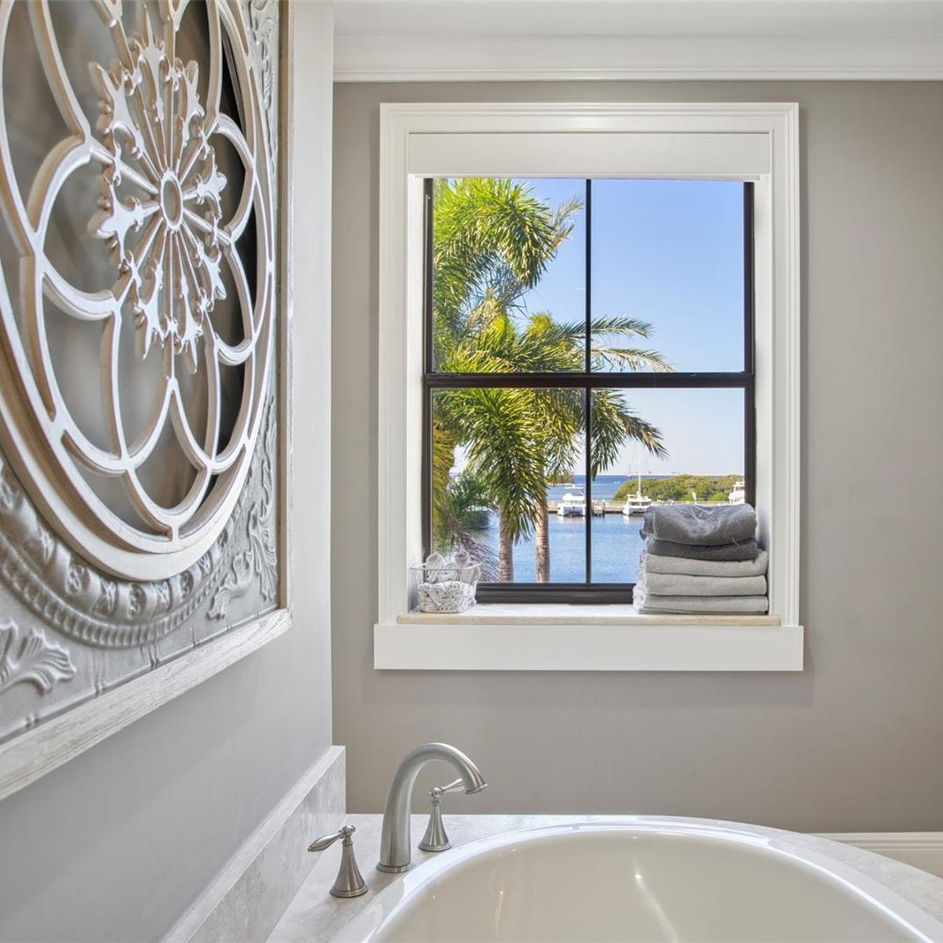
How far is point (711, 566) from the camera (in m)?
2.570
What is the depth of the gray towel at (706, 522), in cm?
255.9
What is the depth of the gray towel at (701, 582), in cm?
255.5
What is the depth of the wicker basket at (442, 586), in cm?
259.2
